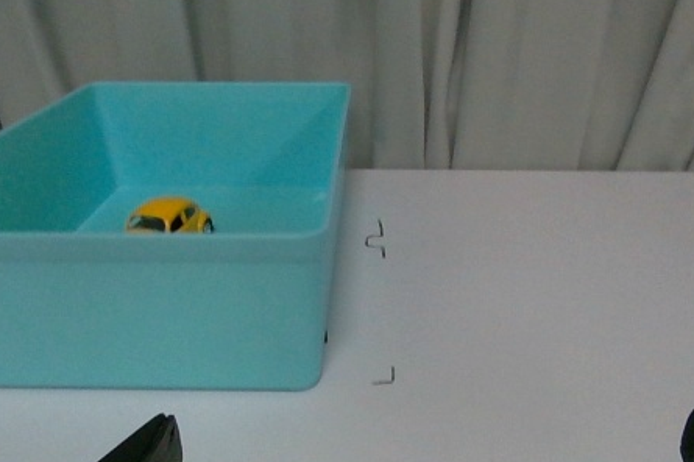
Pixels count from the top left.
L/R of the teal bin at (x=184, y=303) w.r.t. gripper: left
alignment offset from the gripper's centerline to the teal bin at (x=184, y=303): 10 cm to the left, 10 cm down
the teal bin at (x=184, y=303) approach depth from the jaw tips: 20 cm
